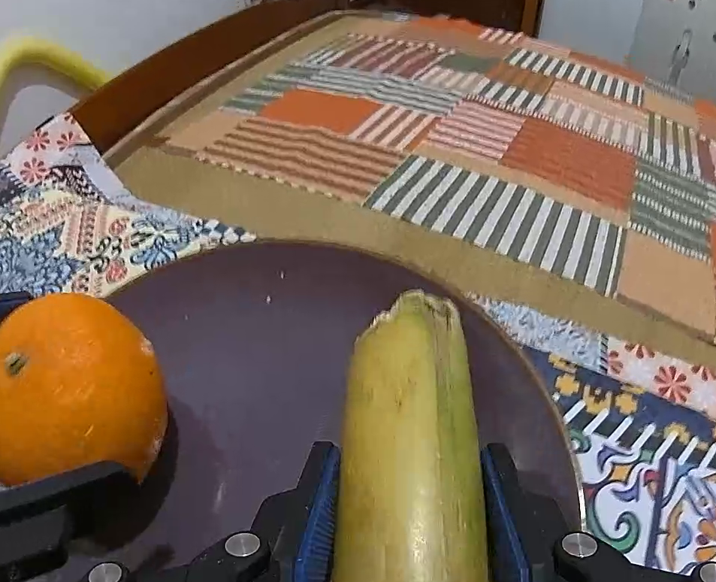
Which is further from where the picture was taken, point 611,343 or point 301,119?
point 301,119

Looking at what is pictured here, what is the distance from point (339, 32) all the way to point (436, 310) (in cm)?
104.7

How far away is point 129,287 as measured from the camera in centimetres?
17.1

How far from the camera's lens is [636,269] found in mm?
448

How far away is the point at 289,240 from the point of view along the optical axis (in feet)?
0.594

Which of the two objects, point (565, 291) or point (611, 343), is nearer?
point (611, 343)

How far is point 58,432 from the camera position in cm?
9.5

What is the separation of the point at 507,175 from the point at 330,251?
452 millimetres

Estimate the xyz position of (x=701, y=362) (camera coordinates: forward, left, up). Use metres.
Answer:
(0.364, -0.337, -0.062)

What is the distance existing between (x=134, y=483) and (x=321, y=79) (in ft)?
2.672

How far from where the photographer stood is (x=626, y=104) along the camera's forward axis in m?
0.733

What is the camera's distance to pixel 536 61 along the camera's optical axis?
33.38 inches

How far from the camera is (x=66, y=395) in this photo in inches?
3.87

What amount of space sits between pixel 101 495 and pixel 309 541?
1.99 inches

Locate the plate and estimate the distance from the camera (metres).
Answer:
(268,313), 0.173 metres

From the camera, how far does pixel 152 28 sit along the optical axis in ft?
4.125

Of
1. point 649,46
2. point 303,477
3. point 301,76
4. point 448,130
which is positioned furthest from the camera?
point 649,46

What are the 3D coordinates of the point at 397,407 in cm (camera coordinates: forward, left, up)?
(10.7, -0.9, -2.7)
